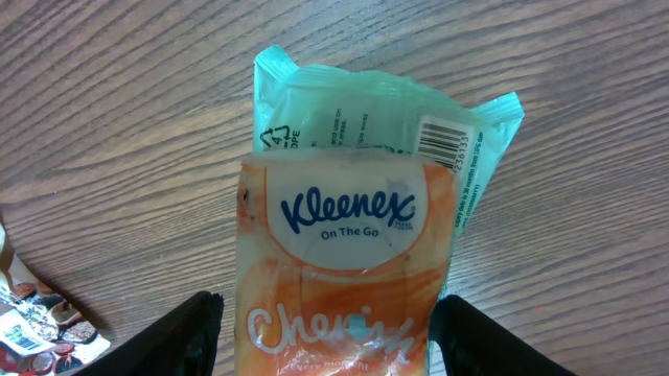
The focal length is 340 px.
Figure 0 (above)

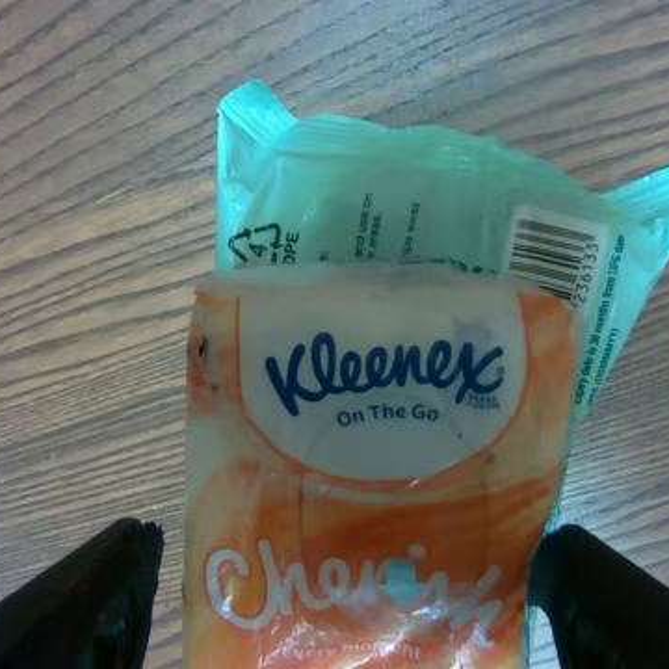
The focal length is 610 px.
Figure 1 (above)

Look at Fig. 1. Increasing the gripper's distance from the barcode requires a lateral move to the left.
